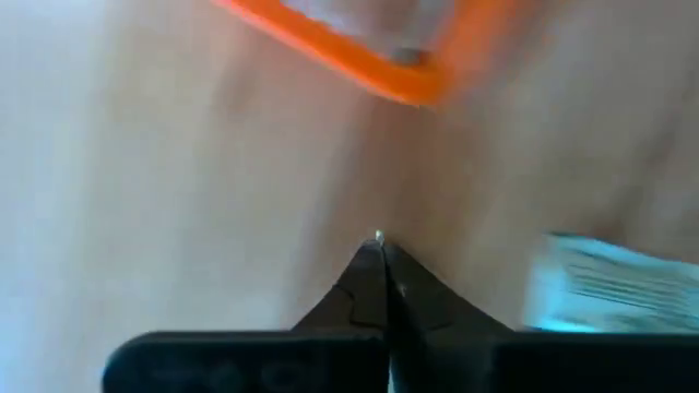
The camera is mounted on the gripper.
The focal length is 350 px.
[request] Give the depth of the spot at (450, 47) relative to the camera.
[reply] Depth: 11 centimeters.
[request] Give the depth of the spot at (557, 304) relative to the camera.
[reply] Depth: 11 centimeters.
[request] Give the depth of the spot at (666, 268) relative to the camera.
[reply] Depth: 10 centimeters.
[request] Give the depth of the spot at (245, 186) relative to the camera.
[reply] Depth: 12 centimeters.
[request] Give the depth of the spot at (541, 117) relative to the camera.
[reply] Depth: 11 centimeters.
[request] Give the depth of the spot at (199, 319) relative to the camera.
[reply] Depth: 12 centimeters.
